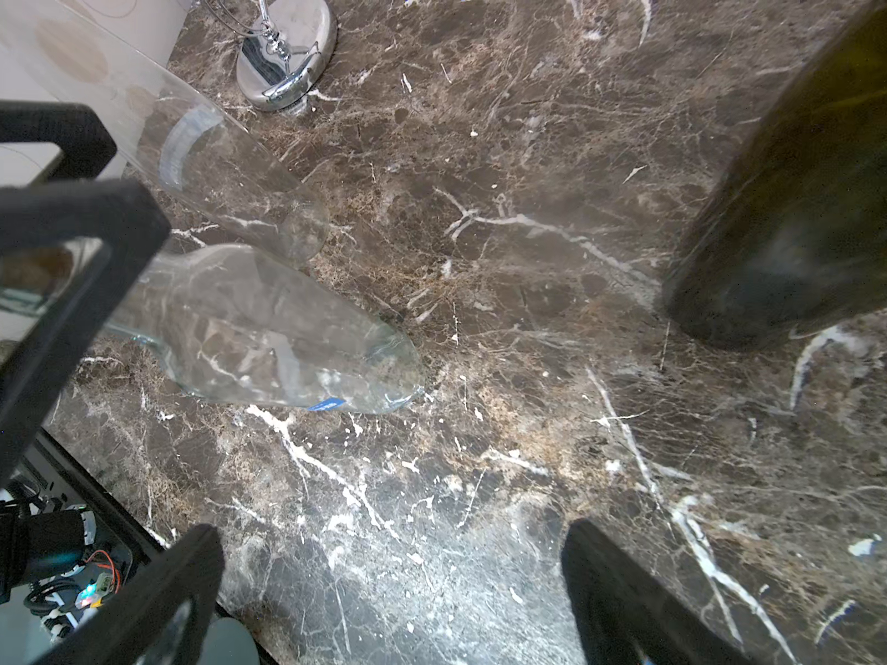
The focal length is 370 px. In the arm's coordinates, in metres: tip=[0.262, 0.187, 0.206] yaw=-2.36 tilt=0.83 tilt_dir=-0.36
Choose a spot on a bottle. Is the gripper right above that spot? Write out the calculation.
Bottle: pixel (802, 250)
Going straight down, the gripper lands at: (510, 479)
Error right in the picture ≈ 0.122 m
Error up in the picture ≈ 0.083 m
Picture right, in the arm's axes = (cos(yaw), sin(yaw)) = (cos(-2.36), sin(-2.36)) = (-0.710, -0.704)
Picture up, in the arm's axes = (-sin(yaw), cos(yaw)) = (0.704, -0.710)
Move = error right * picture right + error up * picture up = 0.122 * (-0.710, -0.704) + 0.083 * (0.704, -0.710) = (-0.028, -0.145) m
Goal = tip + move = (0.262, 0.187) + (-0.028, -0.145) = (0.234, 0.042) m
Distance to move = sqrt((-0.028)^2 + (-0.145)^2) = 0.148 m
Lined up (within 0.02 m)? 0.148 >= 0.02, so no
